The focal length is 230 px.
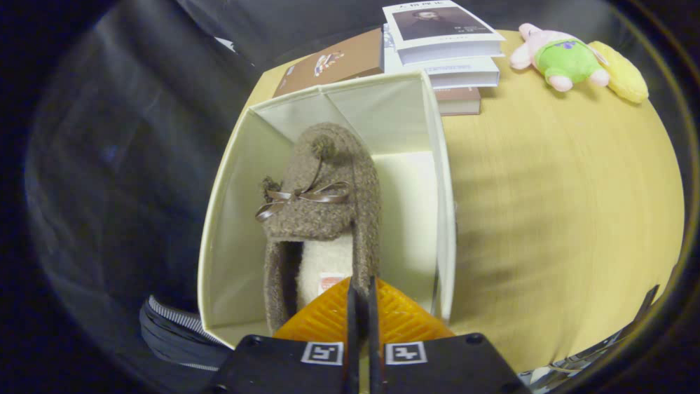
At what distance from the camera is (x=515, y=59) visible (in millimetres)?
263

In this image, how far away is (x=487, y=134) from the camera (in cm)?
27.9

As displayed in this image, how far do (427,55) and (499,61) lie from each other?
20.7 centimetres

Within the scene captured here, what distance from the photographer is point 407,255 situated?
0.254 metres

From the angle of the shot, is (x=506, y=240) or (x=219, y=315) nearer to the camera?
(x=219, y=315)

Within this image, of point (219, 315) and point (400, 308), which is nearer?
point (400, 308)

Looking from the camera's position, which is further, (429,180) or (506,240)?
(429,180)

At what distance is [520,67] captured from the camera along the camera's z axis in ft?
0.878

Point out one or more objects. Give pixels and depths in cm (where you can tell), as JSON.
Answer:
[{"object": "plush toy", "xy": [561, 62]}, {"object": "brown woolly shoe", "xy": [323, 205]}, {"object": "open cream storage box", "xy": [221, 212], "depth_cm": 21.3}]

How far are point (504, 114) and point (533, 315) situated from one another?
1.081 ft

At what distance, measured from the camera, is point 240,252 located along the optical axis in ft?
0.749

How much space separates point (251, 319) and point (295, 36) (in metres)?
0.904

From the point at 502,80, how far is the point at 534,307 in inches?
16.44

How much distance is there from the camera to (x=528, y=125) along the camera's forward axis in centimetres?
25.4

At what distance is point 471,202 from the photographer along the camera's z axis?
0.255 meters

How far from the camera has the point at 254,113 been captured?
0.247 meters

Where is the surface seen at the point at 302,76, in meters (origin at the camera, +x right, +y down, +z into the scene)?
(-0.115, -0.315, 0.454)

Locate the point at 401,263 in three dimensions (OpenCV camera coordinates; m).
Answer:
(0.059, 0.089, 0.254)
